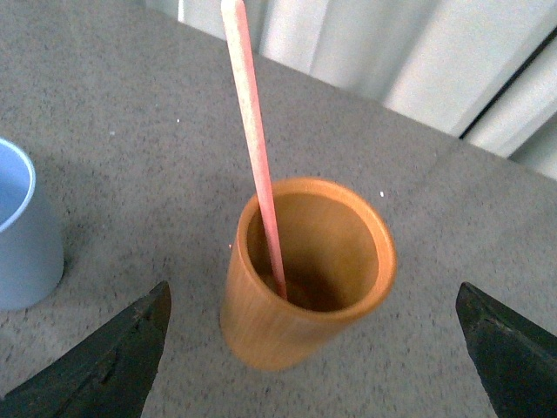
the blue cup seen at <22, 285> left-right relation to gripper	left
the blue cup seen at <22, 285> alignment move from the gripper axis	159 millimeters left and 67 millimeters down
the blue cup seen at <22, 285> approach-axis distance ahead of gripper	77 millimeters
